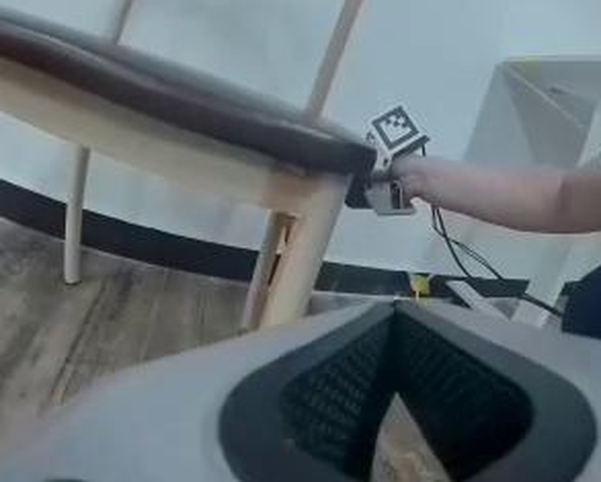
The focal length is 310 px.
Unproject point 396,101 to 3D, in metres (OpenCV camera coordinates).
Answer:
(0.220, -0.327, 0.649)

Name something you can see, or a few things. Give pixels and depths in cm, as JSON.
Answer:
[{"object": "leg", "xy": [298, 249], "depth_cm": 19.9}]

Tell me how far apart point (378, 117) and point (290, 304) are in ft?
1.033

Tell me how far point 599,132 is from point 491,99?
0.318 m

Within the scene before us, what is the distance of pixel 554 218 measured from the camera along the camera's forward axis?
31.6 centimetres

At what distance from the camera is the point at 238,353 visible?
9.1 cm

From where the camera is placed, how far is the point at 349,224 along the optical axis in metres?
0.776

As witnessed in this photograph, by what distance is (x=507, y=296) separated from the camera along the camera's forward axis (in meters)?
1.011

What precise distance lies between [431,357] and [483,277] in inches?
41.44

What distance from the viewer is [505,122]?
2.382 ft

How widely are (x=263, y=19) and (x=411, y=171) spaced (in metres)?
0.438

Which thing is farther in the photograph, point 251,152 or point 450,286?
point 450,286

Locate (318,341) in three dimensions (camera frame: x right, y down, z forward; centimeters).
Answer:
(0.5, 3.0, 9.6)

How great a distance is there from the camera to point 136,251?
69.6 centimetres

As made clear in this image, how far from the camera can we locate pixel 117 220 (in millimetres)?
660

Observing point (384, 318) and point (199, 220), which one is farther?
point (199, 220)

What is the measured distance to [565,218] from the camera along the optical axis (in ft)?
1.001

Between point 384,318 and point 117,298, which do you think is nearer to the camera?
point 384,318
